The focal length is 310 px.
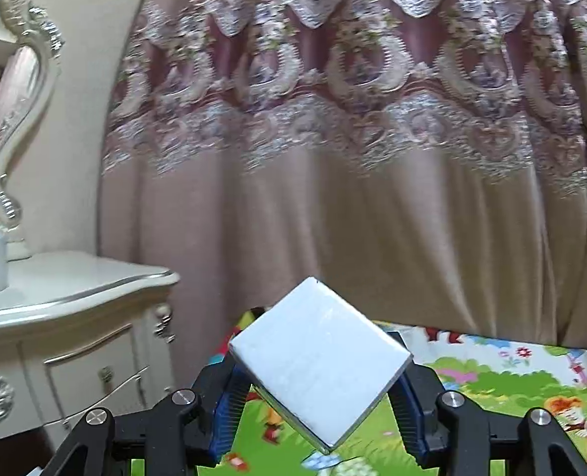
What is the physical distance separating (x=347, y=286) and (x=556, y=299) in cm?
56.4

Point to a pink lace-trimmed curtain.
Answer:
(372, 135)

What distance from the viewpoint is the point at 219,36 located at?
742 mm

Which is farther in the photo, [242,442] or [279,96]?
[279,96]

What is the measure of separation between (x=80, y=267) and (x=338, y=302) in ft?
2.23

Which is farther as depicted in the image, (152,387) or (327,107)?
(327,107)

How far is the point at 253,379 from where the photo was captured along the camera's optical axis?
7.7 cm

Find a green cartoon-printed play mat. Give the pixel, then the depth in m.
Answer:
[514, 392], 0.479 m

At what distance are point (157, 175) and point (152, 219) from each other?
0.378 feet

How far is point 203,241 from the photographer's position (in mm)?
791

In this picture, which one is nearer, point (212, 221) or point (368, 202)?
point (368, 202)

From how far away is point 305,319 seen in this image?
8.4cm

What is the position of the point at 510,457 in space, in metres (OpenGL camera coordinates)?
(0.057, -0.059, -0.052)

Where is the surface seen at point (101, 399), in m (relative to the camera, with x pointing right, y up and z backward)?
(-0.346, -0.273, -0.416)

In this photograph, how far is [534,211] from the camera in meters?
0.55

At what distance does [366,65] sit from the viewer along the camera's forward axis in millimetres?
625

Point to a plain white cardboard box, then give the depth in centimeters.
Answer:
(319,364), 7.5 centimeters

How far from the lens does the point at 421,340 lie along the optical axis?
27.74 inches

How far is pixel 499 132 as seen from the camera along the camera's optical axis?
1.784ft

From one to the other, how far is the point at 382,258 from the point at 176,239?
51.8cm
